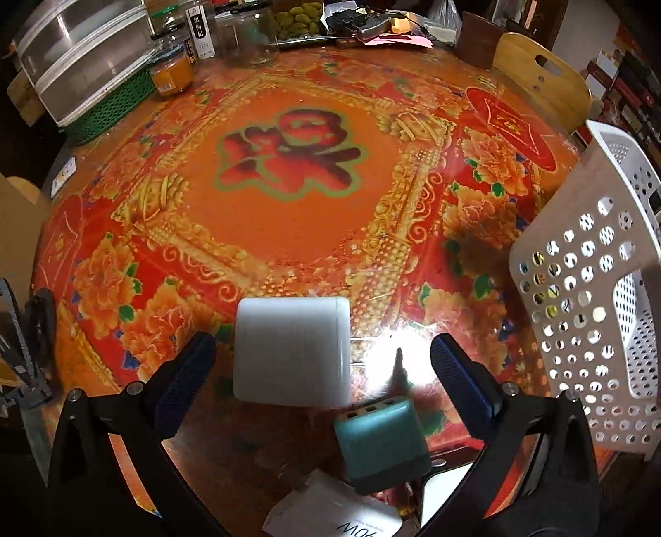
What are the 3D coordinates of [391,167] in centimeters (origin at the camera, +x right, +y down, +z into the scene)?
(5.8, -7.9, 20.1)

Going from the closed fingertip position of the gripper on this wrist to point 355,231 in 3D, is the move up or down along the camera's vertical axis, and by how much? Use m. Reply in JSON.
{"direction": "up", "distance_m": 0.055}

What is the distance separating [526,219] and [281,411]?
256 millimetres

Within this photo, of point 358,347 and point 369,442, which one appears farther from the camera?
point 358,347

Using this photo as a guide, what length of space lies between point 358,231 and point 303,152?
91mm

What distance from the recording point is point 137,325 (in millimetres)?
150

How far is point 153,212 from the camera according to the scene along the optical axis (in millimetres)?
189

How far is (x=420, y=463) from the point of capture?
0.291ft

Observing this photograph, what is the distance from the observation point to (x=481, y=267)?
164 mm

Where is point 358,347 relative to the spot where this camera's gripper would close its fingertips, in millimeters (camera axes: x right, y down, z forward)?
(22, 18, 16)

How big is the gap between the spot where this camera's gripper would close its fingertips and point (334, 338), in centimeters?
1.8

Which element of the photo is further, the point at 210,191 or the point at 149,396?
the point at 210,191

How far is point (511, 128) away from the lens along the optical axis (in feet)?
0.783

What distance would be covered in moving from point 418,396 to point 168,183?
0.267 m

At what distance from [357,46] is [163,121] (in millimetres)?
325

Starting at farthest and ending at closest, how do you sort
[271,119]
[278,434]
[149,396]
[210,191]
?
[271,119]
[210,191]
[278,434]
[149,396]

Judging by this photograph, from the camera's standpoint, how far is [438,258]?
167 mm

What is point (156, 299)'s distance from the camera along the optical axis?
15.8 cm

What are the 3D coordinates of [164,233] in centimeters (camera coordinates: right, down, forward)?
(-13.0, -2.2, 17.9)

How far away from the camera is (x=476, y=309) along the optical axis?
0.152 meters

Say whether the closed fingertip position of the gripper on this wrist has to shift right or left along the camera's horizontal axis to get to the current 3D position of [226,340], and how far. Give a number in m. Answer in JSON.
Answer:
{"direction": "left", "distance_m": 0.061}

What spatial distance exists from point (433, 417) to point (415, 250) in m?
0.115

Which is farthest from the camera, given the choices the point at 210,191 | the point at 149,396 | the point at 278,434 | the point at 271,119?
the point at 271,119

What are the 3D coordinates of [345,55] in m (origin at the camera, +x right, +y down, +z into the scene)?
(0.035, -0.322, 0.303)

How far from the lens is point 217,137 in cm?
22.3

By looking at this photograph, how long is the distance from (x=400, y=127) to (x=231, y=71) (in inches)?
10.82

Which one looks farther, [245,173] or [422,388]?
[245,173]
